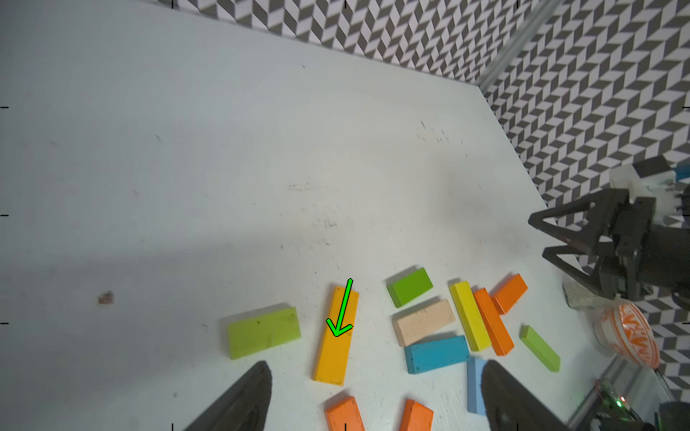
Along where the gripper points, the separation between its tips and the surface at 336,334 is 117 millimeters.
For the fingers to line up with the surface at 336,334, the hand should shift 28 millimeters to the left.
